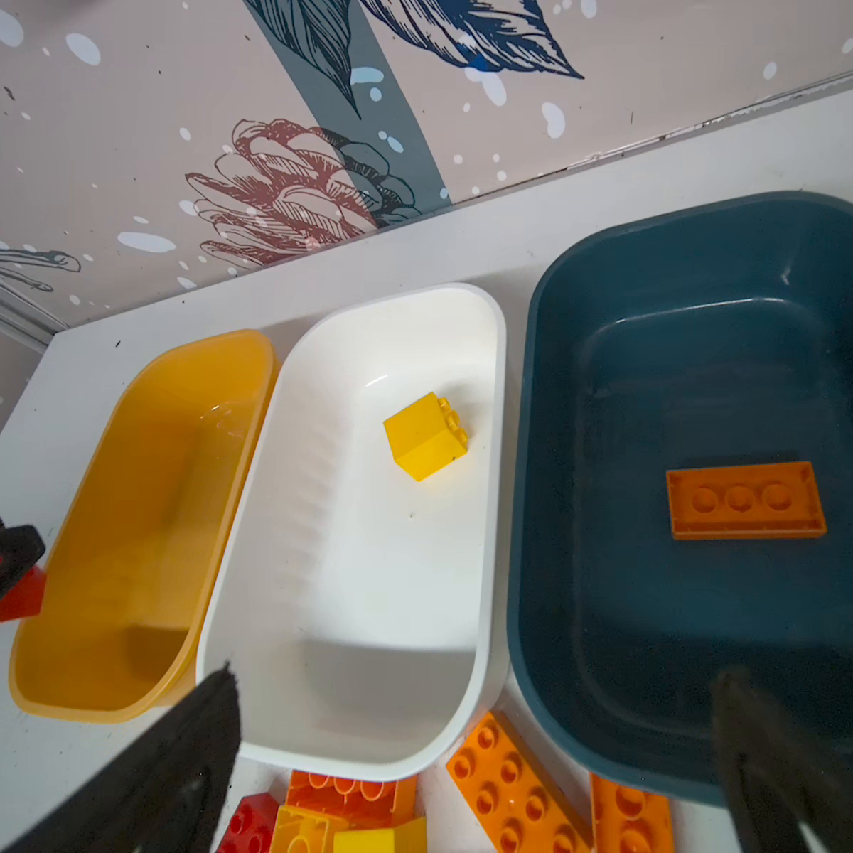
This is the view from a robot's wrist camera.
Sideways adjustment for the dark teal tray near (755, 355)? Answer in a sentence. Answer: I need to move sideways to line up with the dark teal tray near (755, 355), and the move is 0.156 m to the right.
What distance lies between the orange brick near (746, 502) and the tips of the gripper? Answer in a sentence. Answer: Right now, the orange brick near (746, 502) is 0.189 m from the gripper tips.
How far forward is the dark teal tray near (755, 355), measured from the fingertips along where the gripper points? Answer in a sentence. Answer: Ignoring sideways offset, the dark teal tray near (755, 355) is ahead of the fingertips along the gripper's axis by 0.195 m.
